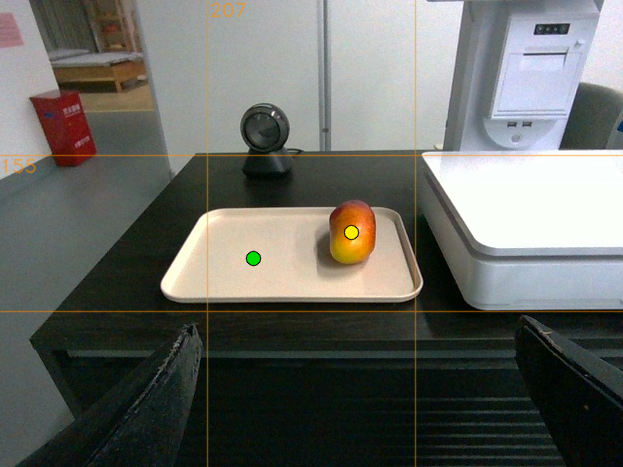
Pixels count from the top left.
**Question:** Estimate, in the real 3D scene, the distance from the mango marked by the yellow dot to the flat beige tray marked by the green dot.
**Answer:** 5.3 in

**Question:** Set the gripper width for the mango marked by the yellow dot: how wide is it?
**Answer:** 2.3 in

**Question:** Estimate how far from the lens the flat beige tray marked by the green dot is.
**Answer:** 20.1 in

